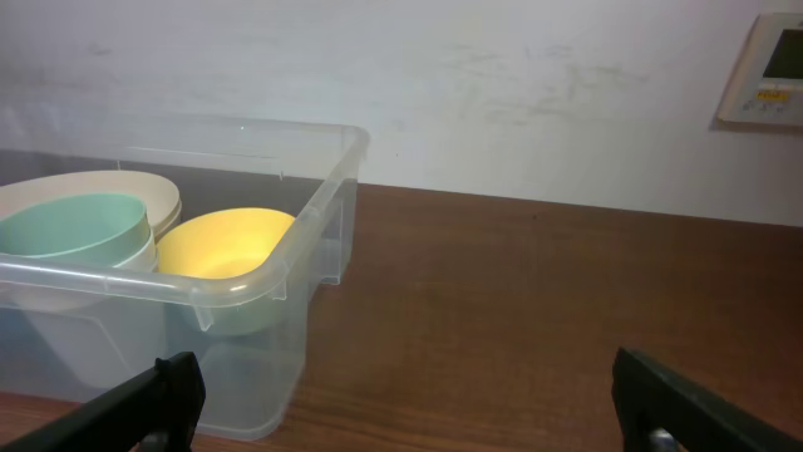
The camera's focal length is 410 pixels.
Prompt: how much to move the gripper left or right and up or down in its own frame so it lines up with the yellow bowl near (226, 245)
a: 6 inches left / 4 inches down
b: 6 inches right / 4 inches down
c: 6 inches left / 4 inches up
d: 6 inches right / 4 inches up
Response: a

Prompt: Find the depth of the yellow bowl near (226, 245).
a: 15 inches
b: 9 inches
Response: a

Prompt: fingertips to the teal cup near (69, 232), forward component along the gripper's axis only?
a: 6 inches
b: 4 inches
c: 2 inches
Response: a

